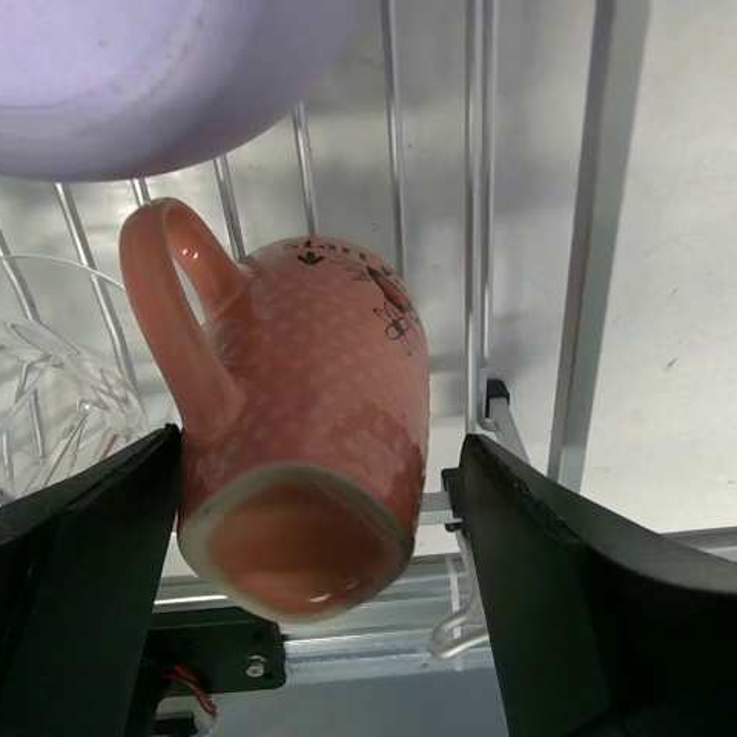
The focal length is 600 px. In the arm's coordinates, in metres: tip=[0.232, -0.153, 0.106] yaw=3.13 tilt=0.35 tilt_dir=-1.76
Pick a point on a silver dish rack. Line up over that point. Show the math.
Silver dish rack: at (478, 231)
Going straight down, the gripper lands at: (320, 443)
Error right in the image ≈ 0.062 m
Error up in the image ≈ 0.022 m
Image right, in the arm's axes = (cos(yaw), sin(yaw)) = (cos(3.13), sin(3.13)) = (-1.000, 0.012)
Image up, in the arm's axes = (-sin(yaw), cos(yaw)) = (-0.012, -1.000)
Move = error right × image right + error up × image up = 0.062 × (-1.000, 0.012) + 0.022 × (-0.012, -1.000) = (-0.062, -0.021) m
Goal = tip + move = (0.232, -0.153) + (-0.062, -0.021) = (0.170, -0.174) m
Length of the move = √((-0.062)² + (-0.021)²) = 0.065 m
Lined up before moving (within 0.02 m)? 0.065 ≥ 0.02, so no
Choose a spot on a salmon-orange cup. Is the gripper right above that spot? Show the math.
Salmon-orange cup: at (309, 446)
Going straight down, the gripper lands at: (320, 443)
Error right in the image ≈ -0.002 m
Error up in the image ≈ 0.022 m
Image right, in the arm's axes = (cos(yaw), sin(yaw)) = (cos(3.13), sin(3.13)) = (-1.000, 0.012)
Image up, in the arm's axes = (-sin(yaw), cos(yaw)) = (-0.012, -1.000)
Move = error right × image right + error up × image up = -0.002 × (-1.000, 0.012) + 0.022 × (-0.012, -1.000) = (0.002, -0.022) m
Goal = tip + move = (0.232, -0.153) + (0.002, -0.022) = (0.234, -0.175) m
Length of the move = √(0.002² + (-0.022)²) = 0.022 m
Lined up (within 0.02 m)? 0.022 ≥ 0.02, so no
